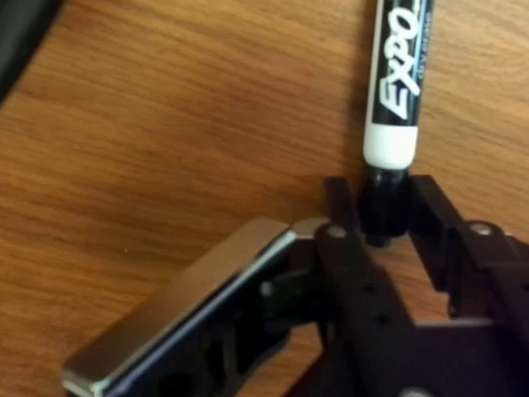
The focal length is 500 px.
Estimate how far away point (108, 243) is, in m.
0.178
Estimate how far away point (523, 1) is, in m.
0.173
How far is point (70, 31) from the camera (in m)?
0.163
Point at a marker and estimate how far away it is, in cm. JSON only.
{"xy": [383, 146], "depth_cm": 16.2}
